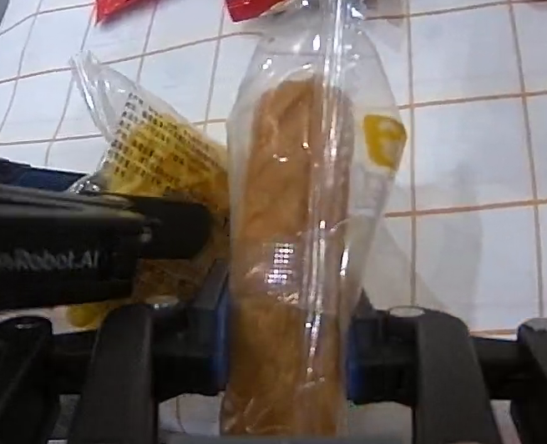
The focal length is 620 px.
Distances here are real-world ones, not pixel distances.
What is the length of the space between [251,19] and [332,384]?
0.769ft

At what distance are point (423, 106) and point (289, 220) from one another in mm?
160

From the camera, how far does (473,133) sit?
0.815ft

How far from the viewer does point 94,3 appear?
36.7cm

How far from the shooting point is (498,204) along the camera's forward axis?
235 mm

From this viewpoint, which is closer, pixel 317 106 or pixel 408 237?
pixel 317 106

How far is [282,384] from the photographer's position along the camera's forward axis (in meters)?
0.118

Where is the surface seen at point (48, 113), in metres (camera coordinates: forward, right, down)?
(0.346, -0.132, -0.060)

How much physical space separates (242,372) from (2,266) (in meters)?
0.049

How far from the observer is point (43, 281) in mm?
114

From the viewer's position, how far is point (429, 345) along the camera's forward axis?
87 millimetres

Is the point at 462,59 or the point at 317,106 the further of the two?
the point at 462,59

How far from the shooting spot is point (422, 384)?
7.7cm

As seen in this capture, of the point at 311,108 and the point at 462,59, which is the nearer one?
the point at 311,108

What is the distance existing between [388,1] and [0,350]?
0.256 meters

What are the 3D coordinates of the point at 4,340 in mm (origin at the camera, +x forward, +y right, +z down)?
(86, -39, 18)

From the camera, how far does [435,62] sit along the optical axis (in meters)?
0.266

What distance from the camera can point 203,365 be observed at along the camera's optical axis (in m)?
0.094

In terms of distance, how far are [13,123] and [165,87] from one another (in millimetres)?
109

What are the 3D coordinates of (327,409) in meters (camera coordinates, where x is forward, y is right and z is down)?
(0.118, 0.010, 0.037)

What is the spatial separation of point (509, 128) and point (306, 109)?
0.151m
